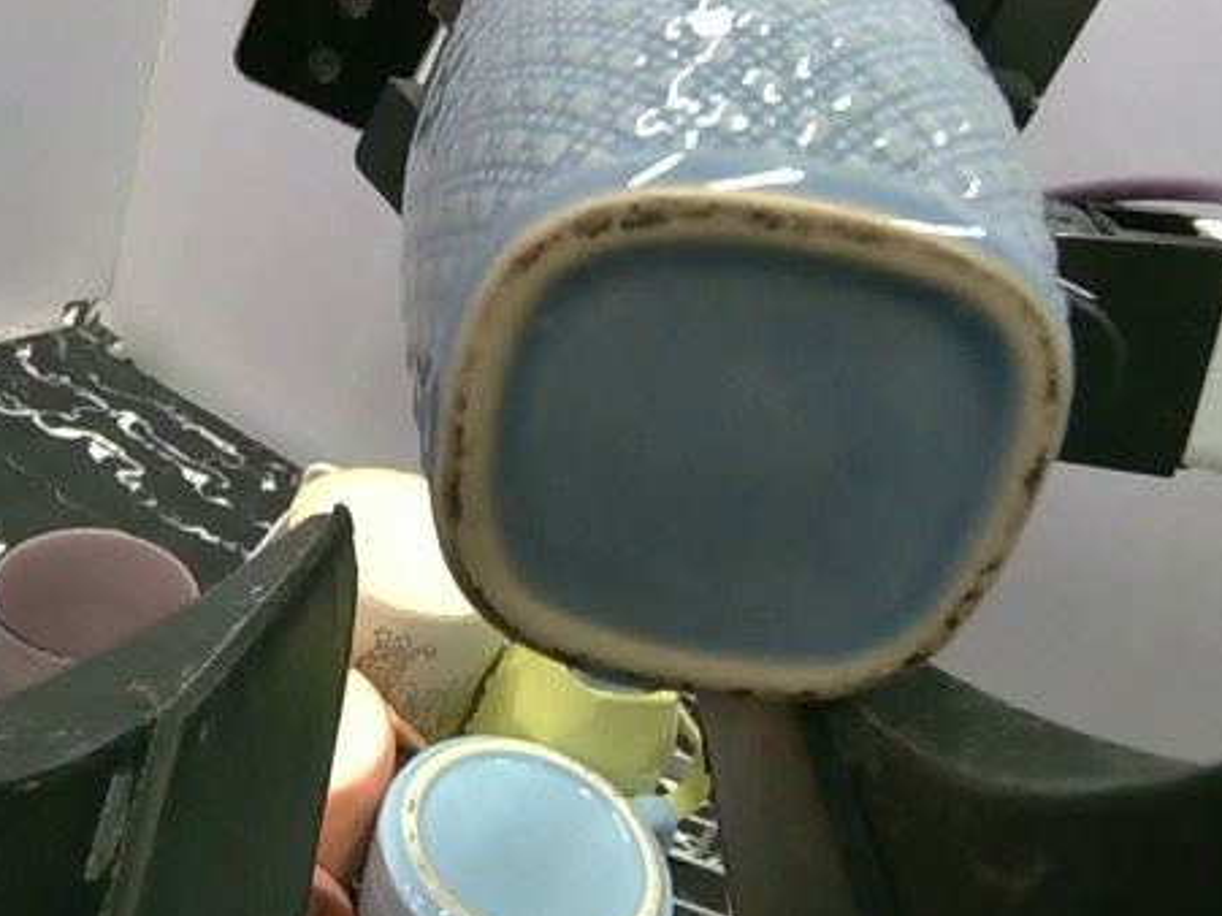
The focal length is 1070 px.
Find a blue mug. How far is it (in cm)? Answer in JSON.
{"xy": [738, 302], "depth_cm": 7.3}
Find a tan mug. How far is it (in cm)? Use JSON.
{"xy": [429, 651], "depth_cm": 40.2}
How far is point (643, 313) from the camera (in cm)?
7.3
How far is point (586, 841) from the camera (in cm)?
35.9
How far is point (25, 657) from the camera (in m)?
0.410
